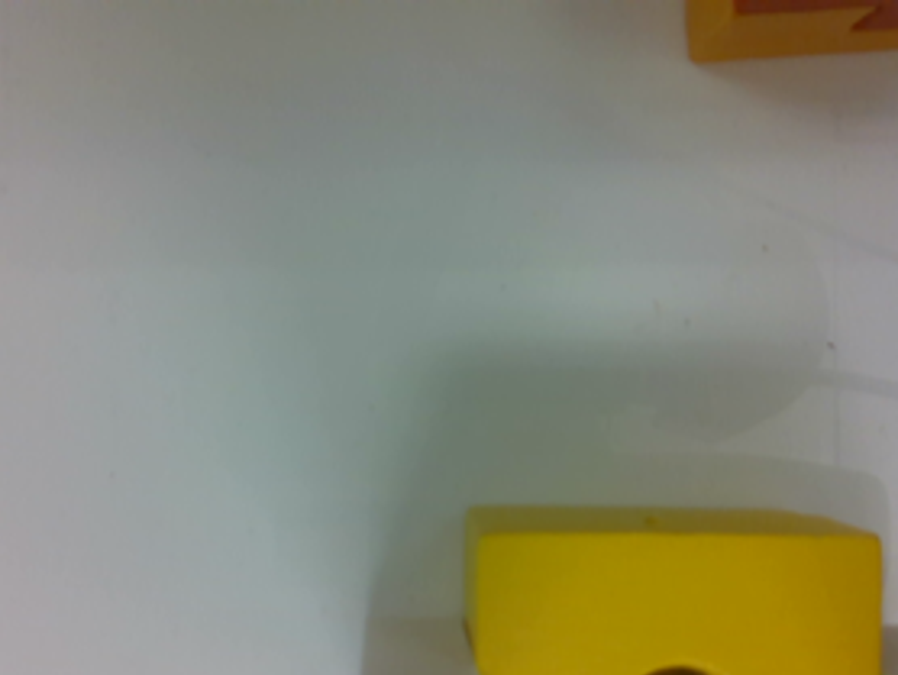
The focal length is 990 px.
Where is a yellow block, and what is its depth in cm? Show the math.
Position in the image: (654, 641)
Edge pixels: (473, 641), (880, 641)
Size in the image = 880 - 473 = 407 px
True size ≈ 5.0 cm
Depth = focal length · true size / size in the image = 990 · 5.0 / 407 = 12.2 cm
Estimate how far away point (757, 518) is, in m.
0.14
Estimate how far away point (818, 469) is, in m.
0.15
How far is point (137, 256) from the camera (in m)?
0.15
